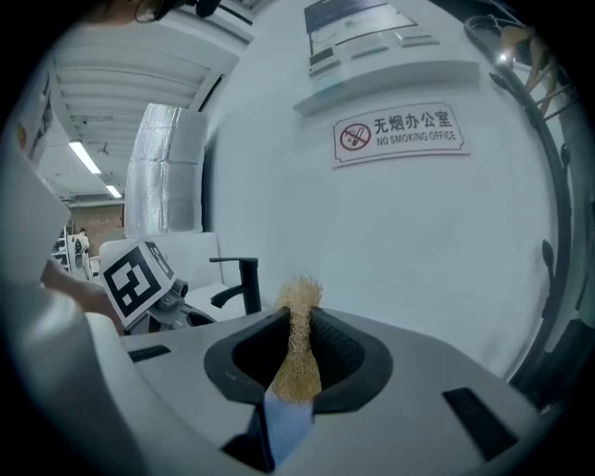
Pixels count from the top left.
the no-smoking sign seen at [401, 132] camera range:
185mm.
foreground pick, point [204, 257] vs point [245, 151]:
Point [245, 151].
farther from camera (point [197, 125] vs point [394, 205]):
Point [197, 125].
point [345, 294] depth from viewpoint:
271mm.
